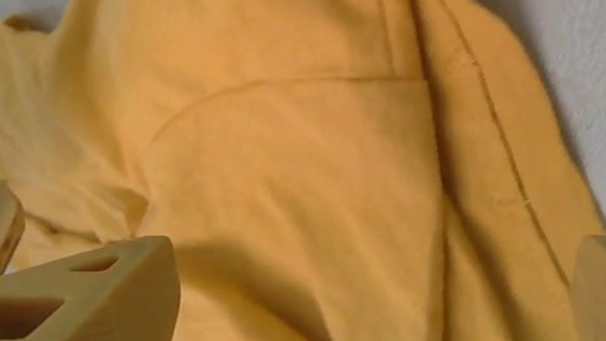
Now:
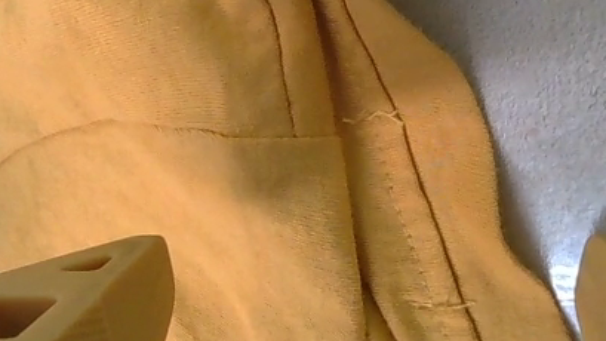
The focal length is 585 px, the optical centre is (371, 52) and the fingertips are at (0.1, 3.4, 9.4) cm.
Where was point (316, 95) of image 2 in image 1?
[409, 51]
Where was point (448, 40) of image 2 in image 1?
[502, 13]
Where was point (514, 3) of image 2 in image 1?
out of view
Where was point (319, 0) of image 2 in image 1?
out of view
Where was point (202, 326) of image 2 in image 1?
[319, 235]
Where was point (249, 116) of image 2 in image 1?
[364, 67]
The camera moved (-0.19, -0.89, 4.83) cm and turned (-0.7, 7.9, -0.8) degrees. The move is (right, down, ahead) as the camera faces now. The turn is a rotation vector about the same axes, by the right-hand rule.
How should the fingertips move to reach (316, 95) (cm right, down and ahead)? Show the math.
In image 1: (409, 51)
Lens distortion: small
Without the rotation = (409, 51) rotated by (0.7, -7.9, 0.8) degrees = (328, 44)
Shift in y = 44 − 95 = -51 px
Pixels from centre = 44 − 52 = -8 px
Depth = (focal length × move down − pixels from centre × move ahead) / shift = (585 × (-0.89) − (-8) × 4.83) / (-51) = (-520.65 − (-38.64)) / (-51) = -482.01 / (-51) = 9.5 cm
Right of the camera = (x − centre x) × depth / focal length = (316 − 371) × 9.5 / 585 = -0.9 cm
Down from the camera = (y − centre y) × depth / focal length = (95 − 52) × 9.5 / 585 = 0.7 cm
From the fingertips = (right, down, depth) − fingertips = (-0.9, 0.7, 9.5) − (0.1, 3.4, 9.4) = (-1.0, -2.7, 0.1) cm
If I closed now, would that point be between the fingertips? no
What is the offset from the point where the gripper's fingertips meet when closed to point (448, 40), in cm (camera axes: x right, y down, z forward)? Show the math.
In image 1: (502, 13)
Lens distortion: small
Without the rotation = (502, 13) rotated by (0.7, -7.9, 0.8) degrees = (420, 8)
Shift in y = 8 − 40 = -32 px
Pixels from centre = 8 − 52 = -44 px
Depth = (focal length × move down − pixels from centre × move ahead) / shift = (585 × (-0.89) − (-44) × 4.83) / (-32) = (-520.65 − (-212.52)) / (-32) = -308.13 / (-32) = 9.6 cm
Right of the camera = (x − centre x) × depth / focal length = (448 − 371) × 9.6 / 585 = 1.3 cm
Down from the camera = (y − centre y) × depth / focal length = (40 − 52) × 9.6 / 585 = -0.2 cm
From the fingertips = (right, down, depth) − fingertips = (1.3, -0.2, 9.6) − (0.1, 3.4, 9.4) = (1.2, -3.6, 0.2) cm
If I closed now, would that point be between the fingertips? no
